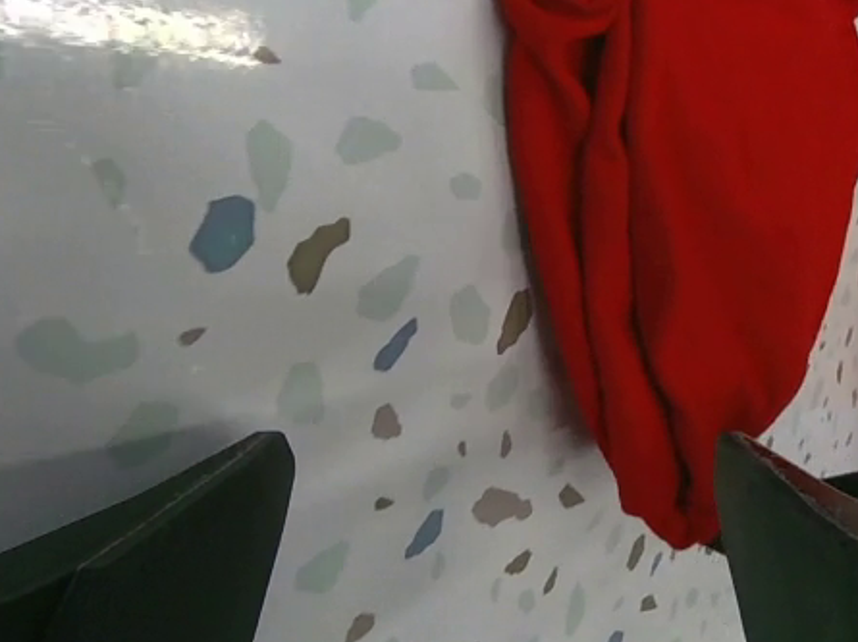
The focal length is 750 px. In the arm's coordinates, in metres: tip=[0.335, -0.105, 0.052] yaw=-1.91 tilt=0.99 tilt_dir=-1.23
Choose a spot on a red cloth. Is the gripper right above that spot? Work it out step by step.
Red cloth: at (689, 76)
Going straight down, the gripper lands at: (351, 389)
Error right in the picture ≈ 0.105 m
Error up in the picture ≈ 0.073 m
Picture right, in the arm's axes = (cos(yaw), sin(yaw)) = (cos(-1.91), sin(-1.91)) = (-0.333, -0.943)
Picture up, in the arm's axes = (-sin(yaw), cos(yaw)) = (0.943, -0.333)
Move = error right × picture right + error up × picture up = 0.105 × (-0.333, -0.943) + 0.073 × (0.943, -0.333) = (0.034, -0.123) m
Target = tip + move = (0.335, -0.105) + (0.034, -0.123) = (0.369, -0.228) m
Distance to move = √(0.034² + (-0.123)²) = 0.128 m
Lined up (within 0.02 m)? 0.128 ≥ 0.02, so no
